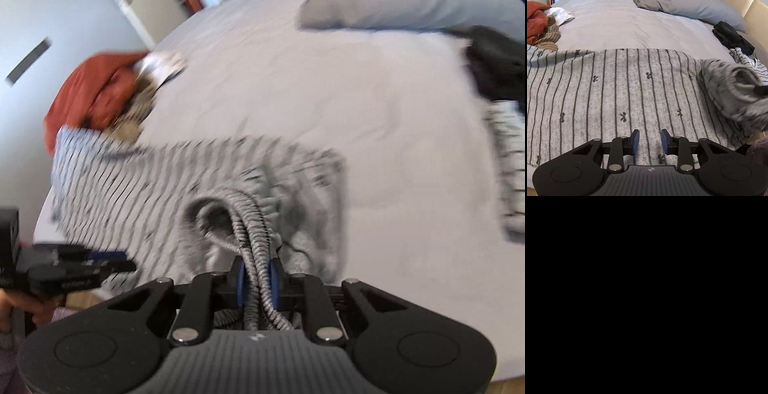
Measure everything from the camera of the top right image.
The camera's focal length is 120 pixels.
the bed @ <634, 27> depth (from camera) (centimeters) = 41.8
farther item, the pillow @ <690, 7> vs the grey striped trousers @ <617, 92> = pillow
the surface at <590, 137> distance from viewpoint (centimeters) = 18.1
3D distance between the surface at <728, 76> and the pillow @ <690, 7> (centimeters) = 69.6
the black garment @ <730, 37> depth from viewpoint (centimeters) = 47.6
depth of the surface at <631, 157> (centimeters) = 17.1
